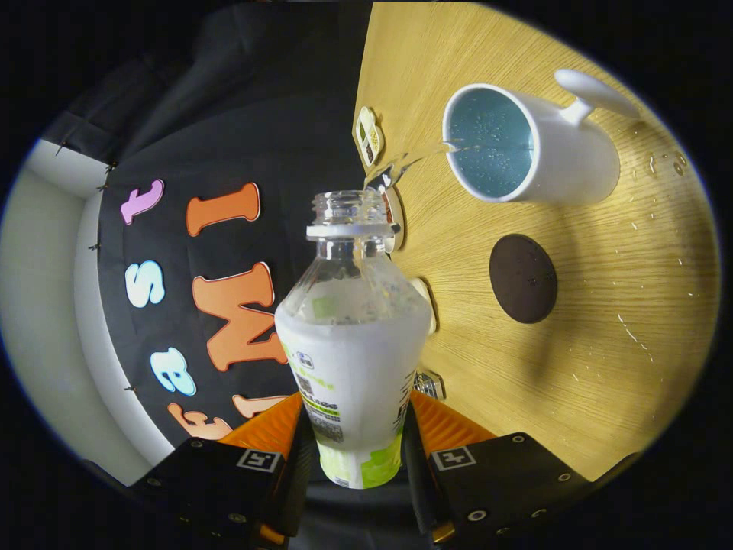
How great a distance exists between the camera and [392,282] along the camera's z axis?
0.087m

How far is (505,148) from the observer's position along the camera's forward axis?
4.89 inches

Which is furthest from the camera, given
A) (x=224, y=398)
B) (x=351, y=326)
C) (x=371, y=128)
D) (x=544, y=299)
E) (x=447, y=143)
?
(x=224, y=398)

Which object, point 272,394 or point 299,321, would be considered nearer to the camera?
point 299,321

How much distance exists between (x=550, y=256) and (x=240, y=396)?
91.2cm

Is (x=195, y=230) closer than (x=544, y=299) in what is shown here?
No

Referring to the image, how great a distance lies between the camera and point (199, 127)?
0.736m

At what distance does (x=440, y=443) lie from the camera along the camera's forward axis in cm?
7.5

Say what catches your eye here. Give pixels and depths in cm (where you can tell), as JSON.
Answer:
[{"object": "thin clear stream", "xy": [408, 158]}, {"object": "coaster", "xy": [523, 278], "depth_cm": 19.9}, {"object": "cup", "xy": [534, 144]}, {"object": "wooden bench", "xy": [626, 305]}]

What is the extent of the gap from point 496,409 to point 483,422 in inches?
2.26

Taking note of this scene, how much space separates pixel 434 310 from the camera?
0.426m

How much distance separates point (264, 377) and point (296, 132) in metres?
0.999

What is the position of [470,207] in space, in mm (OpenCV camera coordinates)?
(120, -90, 261)

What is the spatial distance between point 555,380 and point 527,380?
0.045 m

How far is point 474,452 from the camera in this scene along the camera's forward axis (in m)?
0.059

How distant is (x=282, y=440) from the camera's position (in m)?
0.078

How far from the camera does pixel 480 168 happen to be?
0.408ft

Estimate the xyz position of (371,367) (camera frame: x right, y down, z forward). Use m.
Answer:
(0.002, 0.034, 0.076)
